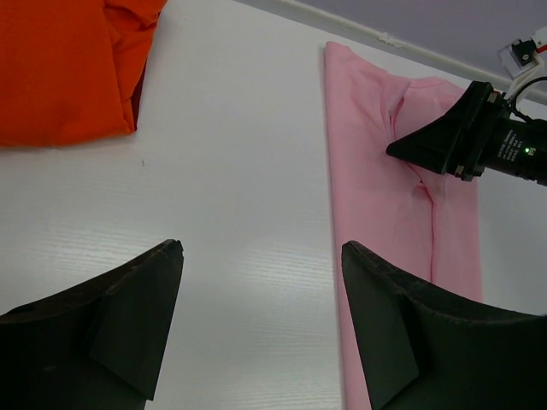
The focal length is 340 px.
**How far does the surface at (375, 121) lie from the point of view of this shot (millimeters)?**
About 459 mm.

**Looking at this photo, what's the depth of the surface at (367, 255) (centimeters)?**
I'd estimate 11.9 cm.

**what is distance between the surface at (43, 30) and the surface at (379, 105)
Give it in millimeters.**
approx 390 mm

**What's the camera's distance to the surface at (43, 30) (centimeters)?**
Roughly 29.0 cm.

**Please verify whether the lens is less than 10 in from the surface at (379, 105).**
no

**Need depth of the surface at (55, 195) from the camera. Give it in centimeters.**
I'd say 32.3 cm.

